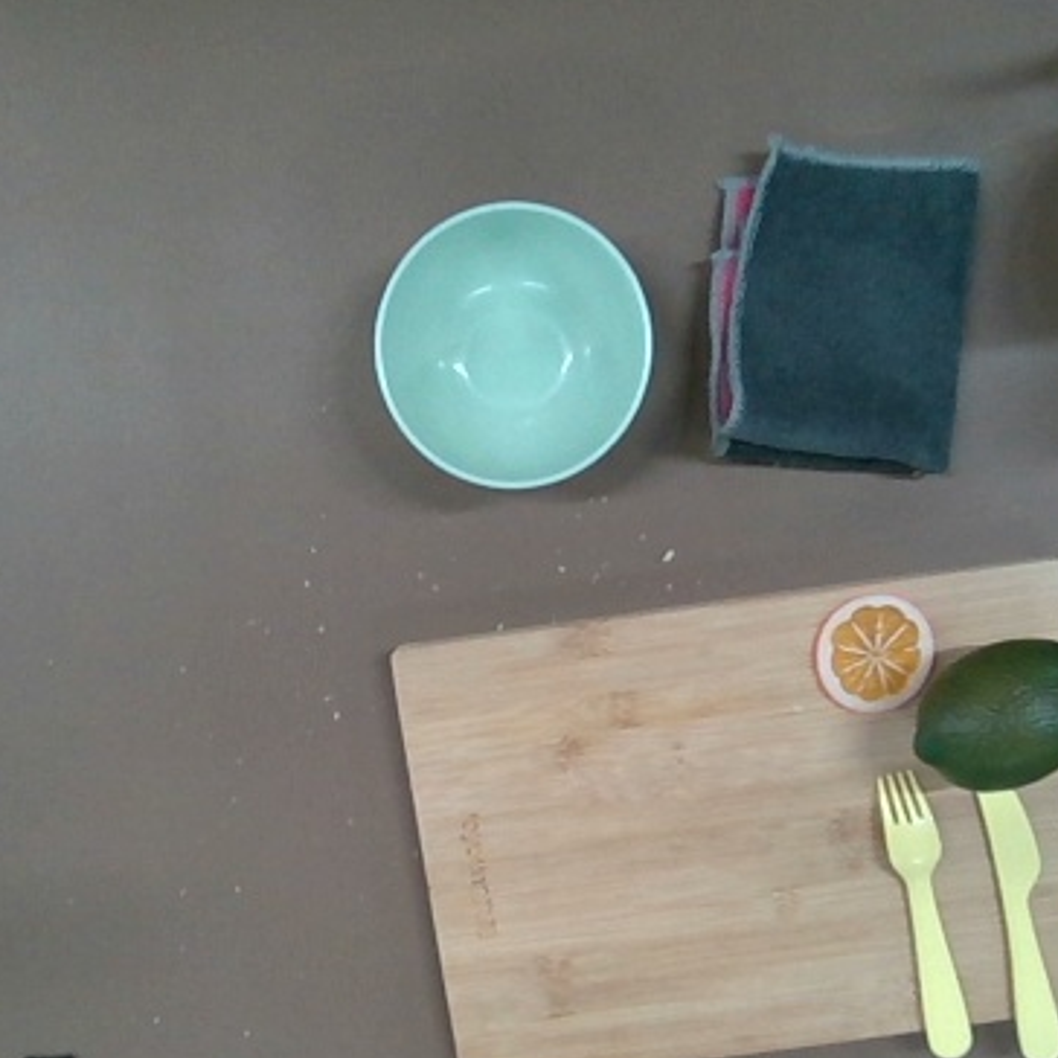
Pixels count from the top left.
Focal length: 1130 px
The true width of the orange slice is 5.6 cm.
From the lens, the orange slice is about 54.0 cm away.
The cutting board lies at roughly 57.1 cm from the camera.
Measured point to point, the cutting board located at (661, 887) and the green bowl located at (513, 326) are 28.4 cm apart.
